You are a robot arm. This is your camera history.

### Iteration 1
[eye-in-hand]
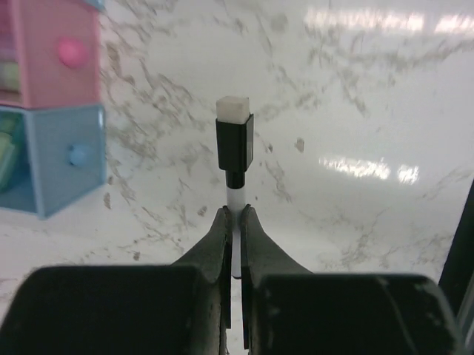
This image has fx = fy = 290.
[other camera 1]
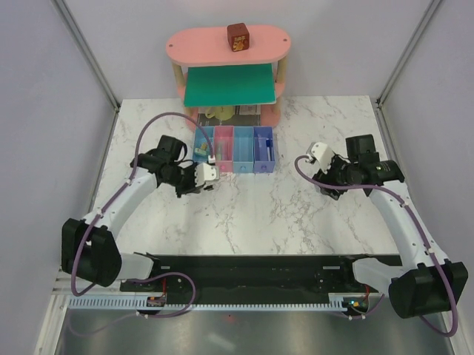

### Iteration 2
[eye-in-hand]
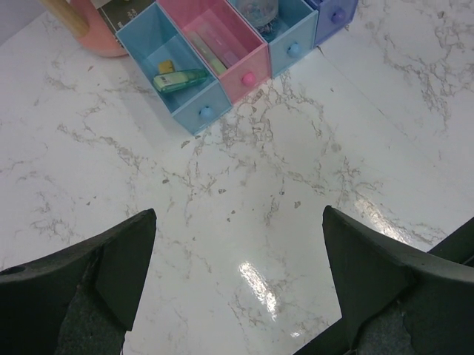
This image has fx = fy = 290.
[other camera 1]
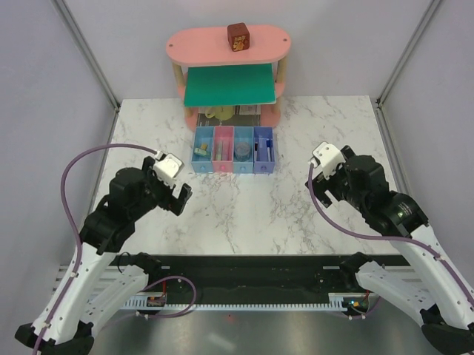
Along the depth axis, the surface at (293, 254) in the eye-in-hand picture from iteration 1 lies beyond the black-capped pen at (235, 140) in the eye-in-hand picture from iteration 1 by 15.6 cm.
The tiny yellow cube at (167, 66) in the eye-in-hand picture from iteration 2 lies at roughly 44.2 cm from the camera.
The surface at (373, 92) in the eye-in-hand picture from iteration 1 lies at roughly 22.0 cm from the camera.
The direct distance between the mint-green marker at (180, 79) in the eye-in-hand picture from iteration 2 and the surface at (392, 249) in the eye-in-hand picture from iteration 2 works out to 37.3 cm.
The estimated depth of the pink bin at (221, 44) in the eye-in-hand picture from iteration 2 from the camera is 43.7 cm.
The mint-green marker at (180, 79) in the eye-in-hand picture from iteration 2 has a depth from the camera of 40.2 cm.
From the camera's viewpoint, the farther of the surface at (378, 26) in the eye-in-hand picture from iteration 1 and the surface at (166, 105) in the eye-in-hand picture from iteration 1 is the surface at (166, 105) in the eye-in-hand picture from iteration 1.
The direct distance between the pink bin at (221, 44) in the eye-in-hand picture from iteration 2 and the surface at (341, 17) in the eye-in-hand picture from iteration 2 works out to 17.2 cm.
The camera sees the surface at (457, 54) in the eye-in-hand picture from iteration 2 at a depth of 39.0 cm.
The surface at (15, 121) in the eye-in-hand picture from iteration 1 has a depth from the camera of 23.3 cm.
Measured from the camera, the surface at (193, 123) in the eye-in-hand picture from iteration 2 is 40.3 cm away.
